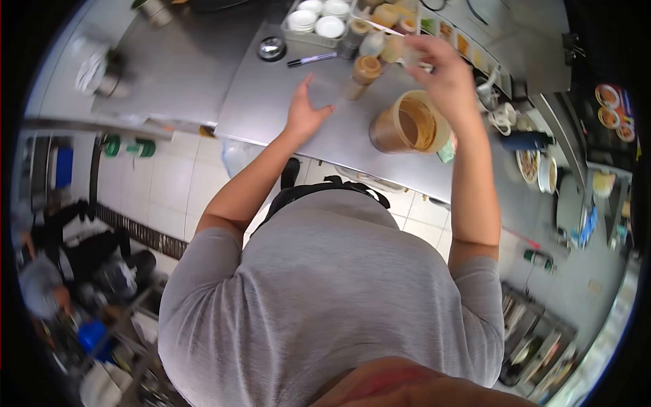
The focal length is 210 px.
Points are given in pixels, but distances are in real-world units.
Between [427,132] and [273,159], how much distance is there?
357 millimetres

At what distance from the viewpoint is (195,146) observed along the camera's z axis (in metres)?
1.195

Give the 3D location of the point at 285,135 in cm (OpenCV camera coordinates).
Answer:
(-8.1, -13.6, 36.3)

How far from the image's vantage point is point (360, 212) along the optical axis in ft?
1.105

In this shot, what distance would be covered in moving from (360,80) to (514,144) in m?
0.721

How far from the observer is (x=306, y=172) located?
135.5cm

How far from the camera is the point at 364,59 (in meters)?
0.321

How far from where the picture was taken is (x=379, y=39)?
34.3 centimetres

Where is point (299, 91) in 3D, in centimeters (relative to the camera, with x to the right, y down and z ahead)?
(-5.7, -22.8, 35.8)

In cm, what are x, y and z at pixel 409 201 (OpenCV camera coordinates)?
(61.4, -5.9, 151.6)

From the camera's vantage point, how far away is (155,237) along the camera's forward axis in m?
1.263

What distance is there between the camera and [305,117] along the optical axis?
35.4cm

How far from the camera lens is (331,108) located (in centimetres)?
38.8

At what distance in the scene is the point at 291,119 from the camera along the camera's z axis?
36.8 centimetres

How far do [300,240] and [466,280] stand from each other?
0.769 ft
